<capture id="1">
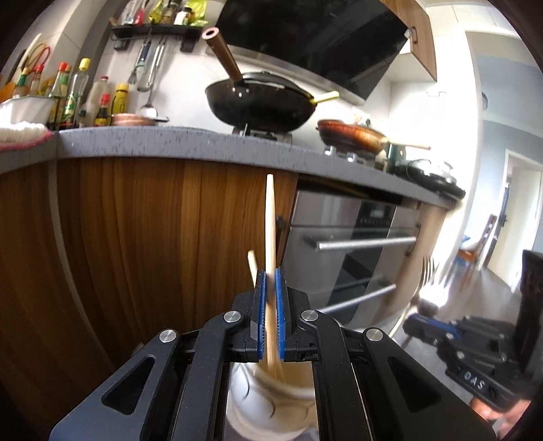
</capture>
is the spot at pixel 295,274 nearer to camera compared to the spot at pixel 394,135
Yes.
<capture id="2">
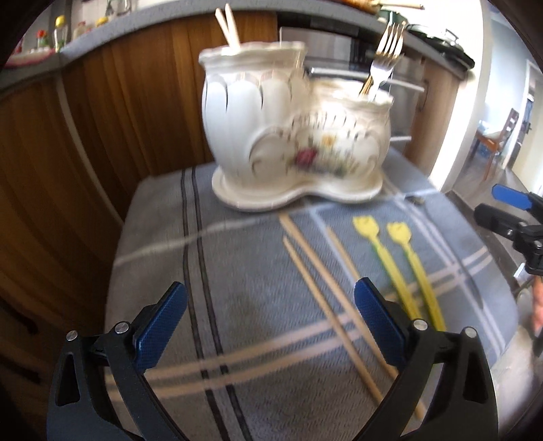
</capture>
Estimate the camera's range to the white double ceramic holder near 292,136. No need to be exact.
143 millimetres.
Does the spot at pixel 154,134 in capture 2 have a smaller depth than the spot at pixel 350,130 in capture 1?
Yes.
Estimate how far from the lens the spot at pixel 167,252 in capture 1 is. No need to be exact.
344 millimetres.
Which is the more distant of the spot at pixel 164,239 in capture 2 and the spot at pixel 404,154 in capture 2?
The spot at pixel 404,154 in capture 2.
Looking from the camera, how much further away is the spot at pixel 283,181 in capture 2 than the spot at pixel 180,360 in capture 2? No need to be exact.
71 millimetres.
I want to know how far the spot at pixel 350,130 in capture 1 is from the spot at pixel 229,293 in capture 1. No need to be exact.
689 millimetres.
